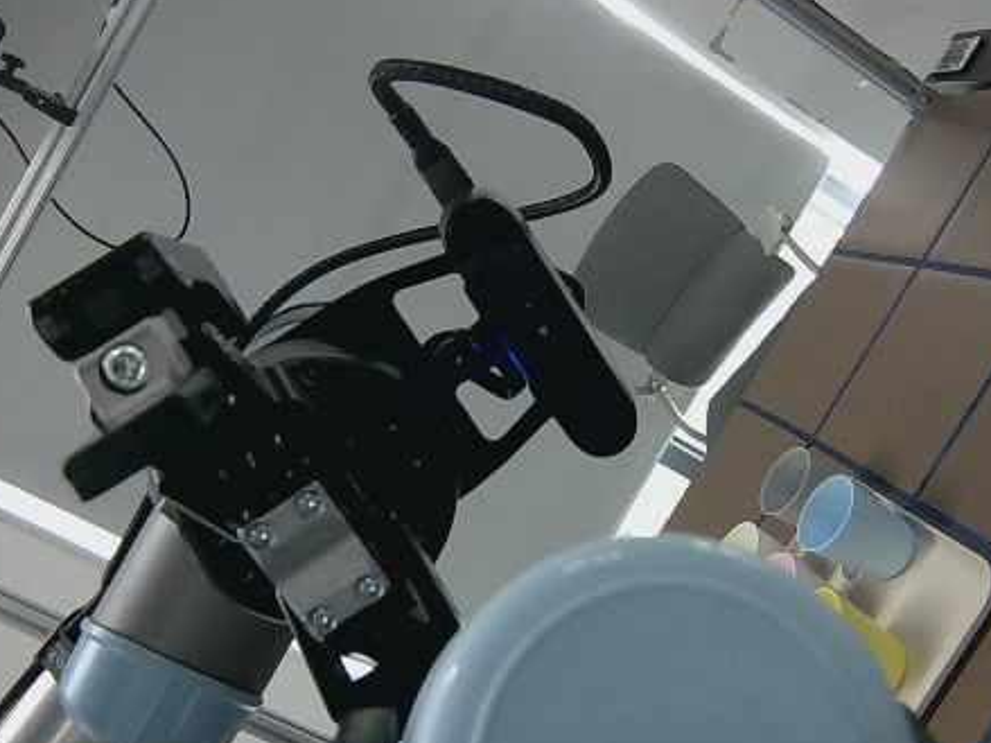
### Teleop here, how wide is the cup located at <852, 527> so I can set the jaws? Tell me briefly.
The physical width of the cup located at <852, 527> comes out to 70 millimetres.

